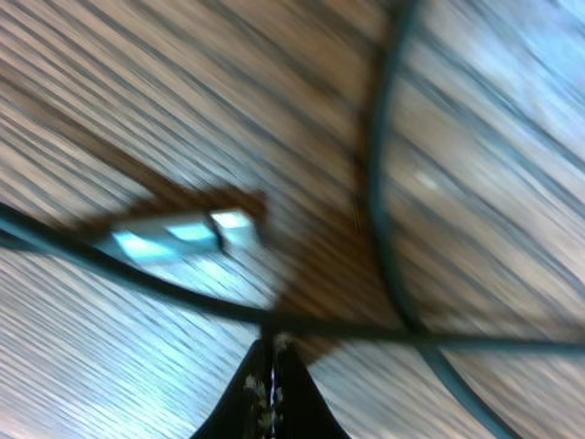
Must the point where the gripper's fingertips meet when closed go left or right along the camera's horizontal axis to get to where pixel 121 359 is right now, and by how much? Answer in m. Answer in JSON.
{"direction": "left", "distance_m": 0.042}

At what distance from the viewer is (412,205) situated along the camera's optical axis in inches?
2.92

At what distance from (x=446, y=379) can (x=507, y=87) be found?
64 mm

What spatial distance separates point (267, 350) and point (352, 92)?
6.1 centimetres

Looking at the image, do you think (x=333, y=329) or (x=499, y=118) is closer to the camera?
(x=499, y=118)

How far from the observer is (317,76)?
0.07 metres

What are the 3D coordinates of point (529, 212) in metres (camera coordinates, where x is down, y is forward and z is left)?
(-0.001, 0.072, -0.042)

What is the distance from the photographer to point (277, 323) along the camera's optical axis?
0.09m

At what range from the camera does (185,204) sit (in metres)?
0.08

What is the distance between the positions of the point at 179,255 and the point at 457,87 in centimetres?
6.0

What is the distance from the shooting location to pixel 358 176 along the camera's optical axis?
0.07m

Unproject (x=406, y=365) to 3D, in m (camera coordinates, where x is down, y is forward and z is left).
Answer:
(0.033, 0.091, -0.026)

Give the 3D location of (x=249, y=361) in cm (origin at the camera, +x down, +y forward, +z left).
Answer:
(2.9, 7.9, 0.9)

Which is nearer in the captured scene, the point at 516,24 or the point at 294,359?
the point at 516,24

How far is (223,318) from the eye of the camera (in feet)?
0.30

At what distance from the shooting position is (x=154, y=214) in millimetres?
83

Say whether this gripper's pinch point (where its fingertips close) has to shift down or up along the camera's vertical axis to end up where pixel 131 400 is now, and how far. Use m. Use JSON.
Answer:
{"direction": "down", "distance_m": 0.019}

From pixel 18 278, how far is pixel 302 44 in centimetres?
9.0

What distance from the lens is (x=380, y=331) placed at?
0.09 meters

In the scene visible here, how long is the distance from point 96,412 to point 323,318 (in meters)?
0.08

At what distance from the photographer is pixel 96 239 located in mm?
88

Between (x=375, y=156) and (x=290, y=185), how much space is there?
0.02 m

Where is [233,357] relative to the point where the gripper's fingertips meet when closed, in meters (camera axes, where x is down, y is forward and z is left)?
(0.001, 0.003, 0.010)

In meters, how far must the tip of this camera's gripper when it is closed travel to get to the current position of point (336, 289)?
0.03
